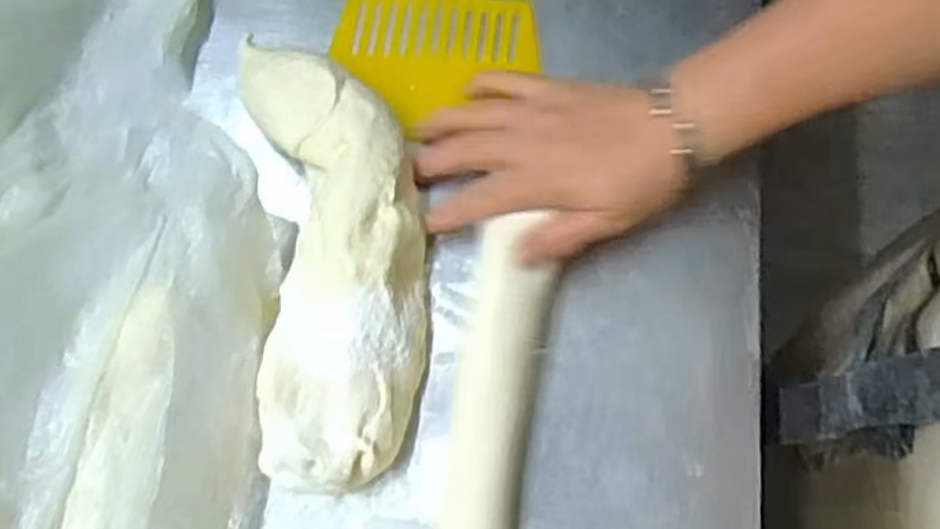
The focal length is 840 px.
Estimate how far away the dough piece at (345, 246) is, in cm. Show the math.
Edges: (325, 57), (348, 493)
Actual span ≈ 23.7 cm
Span in the image = √((348 - 325)² + (493 - 57)²) = 437 px
Depth = focal length · actual span / span in the image = 840 · 23.7 / 437 = 45.6 cm
